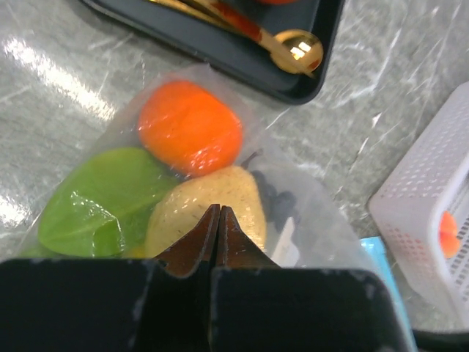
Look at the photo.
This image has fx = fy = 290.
After rotating the image 180 degrees, does the orange at [189, 130] appear to the left of the green fruit at [97, 214]? Format: JSON
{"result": "yes"}
Would nudging the orange at [189, 130] leftward in the camera's view give it more room from the green fruit at [97, 214]? Format: JSON
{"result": "no"}
